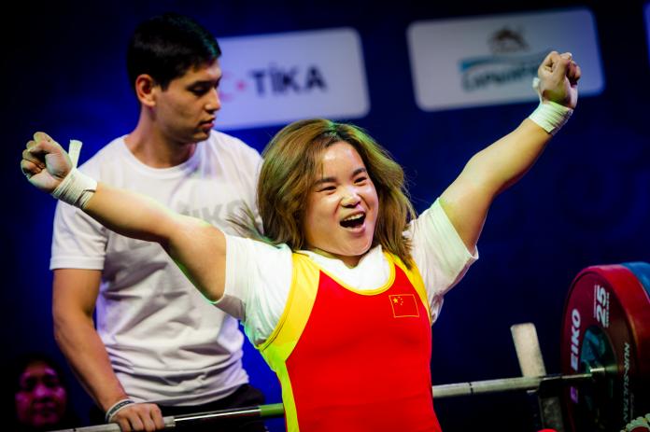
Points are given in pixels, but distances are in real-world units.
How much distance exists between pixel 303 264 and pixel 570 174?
4148 mm

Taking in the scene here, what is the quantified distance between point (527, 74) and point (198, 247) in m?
4.25

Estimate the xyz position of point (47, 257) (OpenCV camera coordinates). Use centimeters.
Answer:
(-119, 18, 702)

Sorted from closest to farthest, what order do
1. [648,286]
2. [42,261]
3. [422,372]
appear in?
[422,372]
[648,286]
[42,261]

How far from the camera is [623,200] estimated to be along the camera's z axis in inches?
322

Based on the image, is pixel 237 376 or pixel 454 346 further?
pixel 454 346

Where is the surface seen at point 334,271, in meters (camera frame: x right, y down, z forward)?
(0.02, 0.14, 4.15)

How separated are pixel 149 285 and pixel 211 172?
0.50m

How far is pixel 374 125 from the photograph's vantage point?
7719 mm

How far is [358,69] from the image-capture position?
7652 millimetres

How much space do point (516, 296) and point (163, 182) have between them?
3.06m

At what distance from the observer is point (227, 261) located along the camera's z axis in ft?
13.2

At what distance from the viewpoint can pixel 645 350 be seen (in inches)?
186

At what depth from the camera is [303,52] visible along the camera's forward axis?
7543 mm

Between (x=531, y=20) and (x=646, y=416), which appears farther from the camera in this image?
(x=531, y=20)

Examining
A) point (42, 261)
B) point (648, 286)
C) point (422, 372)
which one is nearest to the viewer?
point (422, 372)

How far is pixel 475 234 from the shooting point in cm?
431

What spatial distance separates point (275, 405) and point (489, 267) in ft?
11.8

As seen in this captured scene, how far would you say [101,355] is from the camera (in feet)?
16.1

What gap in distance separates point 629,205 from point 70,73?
9.49ft

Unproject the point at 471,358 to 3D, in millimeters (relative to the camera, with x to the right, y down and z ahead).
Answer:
(707, 691, 7918)

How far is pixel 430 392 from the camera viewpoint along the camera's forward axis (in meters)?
4.14

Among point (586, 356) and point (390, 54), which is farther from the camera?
point (390, 54)
